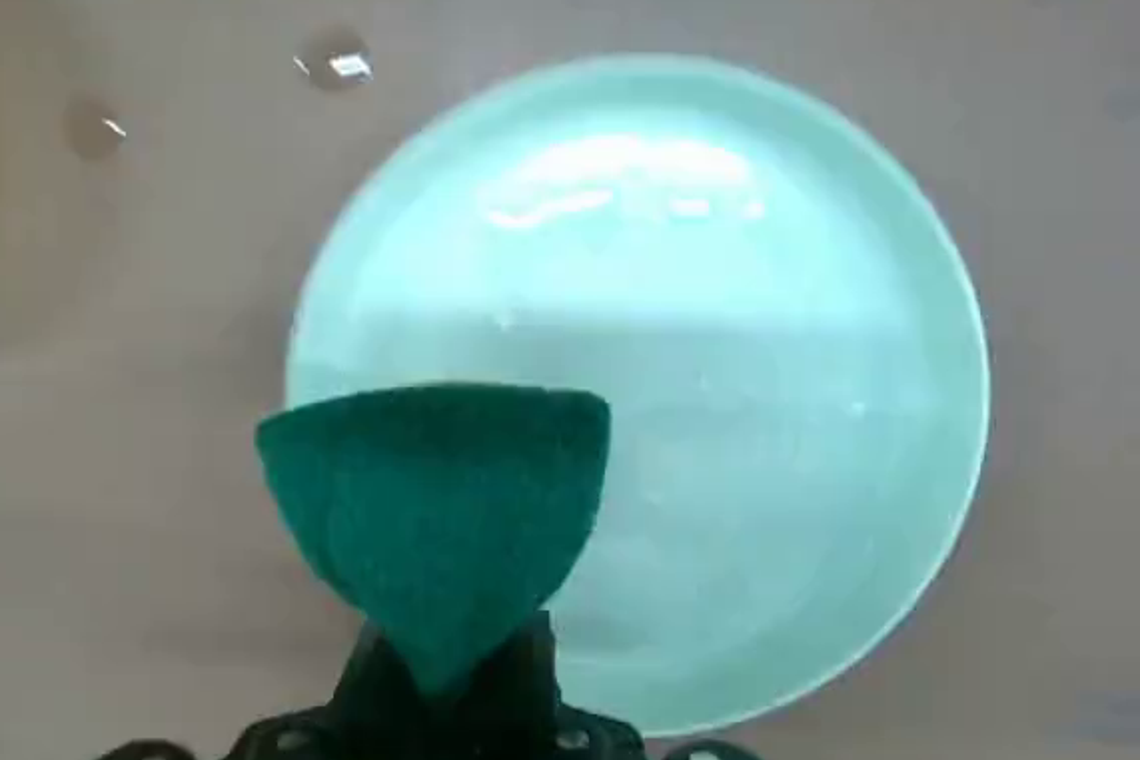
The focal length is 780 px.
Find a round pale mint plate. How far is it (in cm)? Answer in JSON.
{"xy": [799, 421], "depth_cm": 21.8}
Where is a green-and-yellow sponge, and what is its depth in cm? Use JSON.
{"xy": [442, 495], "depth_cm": 13.4}
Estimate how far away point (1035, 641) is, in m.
0.230
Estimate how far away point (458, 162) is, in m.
0.203
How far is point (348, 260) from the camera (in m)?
0.206
